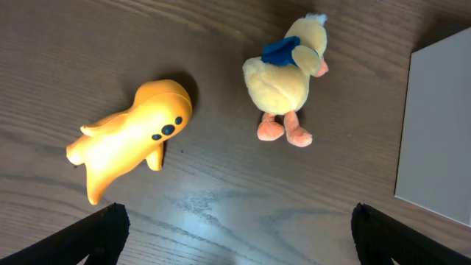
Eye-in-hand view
Prompt: Viewing the camera frame correctly, on which side of the gripper is the orange toy, right or left?
Response: left

Prompt: Sliding the plush duck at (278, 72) straight sideways in the image until it meets the orange toy, which direction would it travel: right or left?
Response: left

Prompt: In the camera view, which side of the plush duck, left or right, faces away from the gripper?
Response: right

Prompt: If the picture were mirrored top-to-bottom, would the plush duck then sit nearer the bottom edge than the orange toy?
Response: yes

